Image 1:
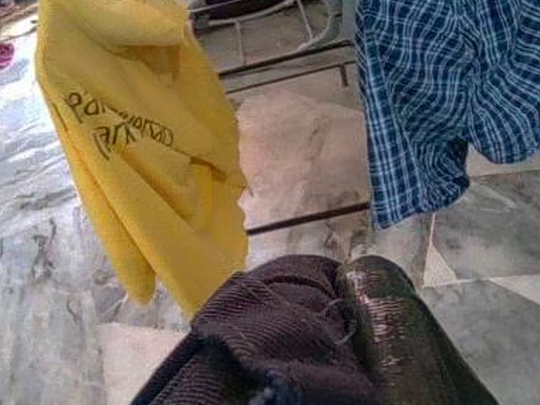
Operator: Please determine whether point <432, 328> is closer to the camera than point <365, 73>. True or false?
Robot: True.
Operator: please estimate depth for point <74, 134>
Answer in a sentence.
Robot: In camera coordinates, point <74, 134> has a depth of 0.596 m.
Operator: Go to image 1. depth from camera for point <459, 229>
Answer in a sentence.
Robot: Point <459, 229> lies at roughly 1.160 m from the camera.
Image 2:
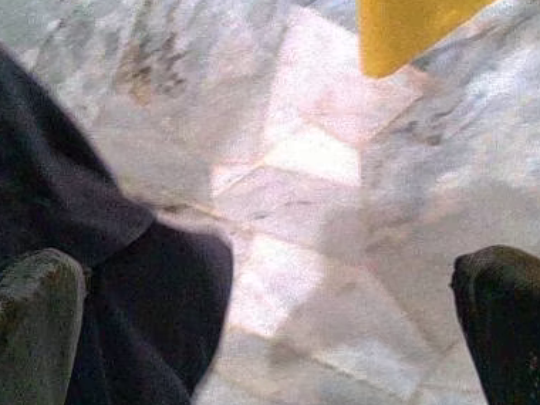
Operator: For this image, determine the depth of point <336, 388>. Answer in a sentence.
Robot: Point <336, 388> is at a depth of 0.714 m.
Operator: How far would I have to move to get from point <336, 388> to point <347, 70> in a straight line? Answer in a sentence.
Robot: A straight line from point <336, 388> to point <347, 70> would be 0.552 m long.
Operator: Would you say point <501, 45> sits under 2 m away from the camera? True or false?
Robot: True.
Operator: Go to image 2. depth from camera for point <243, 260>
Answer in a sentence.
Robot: From the lens, point <243, 260> is about 0.827 m away.
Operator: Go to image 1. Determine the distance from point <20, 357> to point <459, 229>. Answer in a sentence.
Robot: The distance from point <20, 357> to point <459, 229> is 0.925 m.
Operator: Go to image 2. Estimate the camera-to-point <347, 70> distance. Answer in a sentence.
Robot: The range from the camera to point <347, 70> is 1.013 m.
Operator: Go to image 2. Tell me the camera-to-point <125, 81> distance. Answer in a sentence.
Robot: Seen from the camera, point <125, 81> lies at a depth of 1.053 m.
